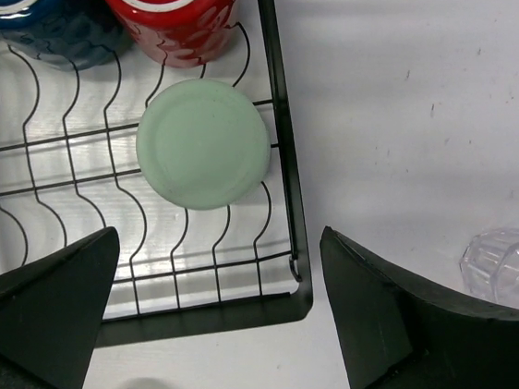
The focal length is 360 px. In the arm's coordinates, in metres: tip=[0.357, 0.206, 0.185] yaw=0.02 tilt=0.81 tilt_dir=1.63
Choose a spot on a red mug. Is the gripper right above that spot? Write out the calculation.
Red mug: at (181, 15)
Where the gripper would land: (236, 200)
Offset right in the picture ≈ -0.027 m
Offset up in the picture ≈ 0.116 m
Picture right, in the arm's axes = (cos(yaw), sin(yaw)) = (cos(0.02), sin(0.02)) = (1.000, 0.020)
Picture up, in the arm's axes = (-sin(yaw), cos(yaw)) = (-0.020, 1.000)
Move = offset right × picture right + offset up × picture up = -0.027 × (1.000, 0.020) + 0.116 × (-0.020, 1.000) = (-0.029, 0.115) m
Goal = tip + move = (0.357, 0.206) + (-0.029, 0.115) = (0.328, 0.321) m
Distance to move = √((-0.029)² + 0.115²) = 0.119 m
Lined up (within 0.02 m)? 0.119 ≥ 0.02, so no
